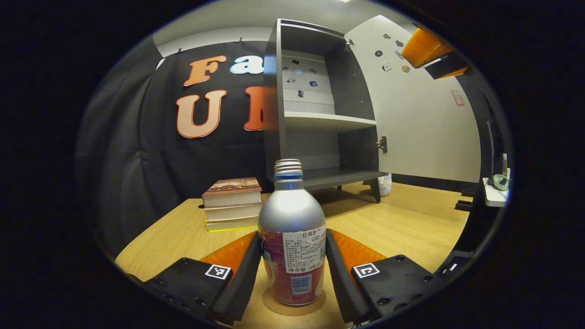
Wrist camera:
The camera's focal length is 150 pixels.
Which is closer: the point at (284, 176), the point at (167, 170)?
The point at (284, 176)
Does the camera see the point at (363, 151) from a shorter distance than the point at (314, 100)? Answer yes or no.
Yes
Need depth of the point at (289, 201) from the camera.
Approx. 10.9 centimetres
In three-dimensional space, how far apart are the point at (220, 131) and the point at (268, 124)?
Approx. 37.3 centimetres
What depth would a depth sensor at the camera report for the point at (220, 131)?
Approx. 68.8 centimetres
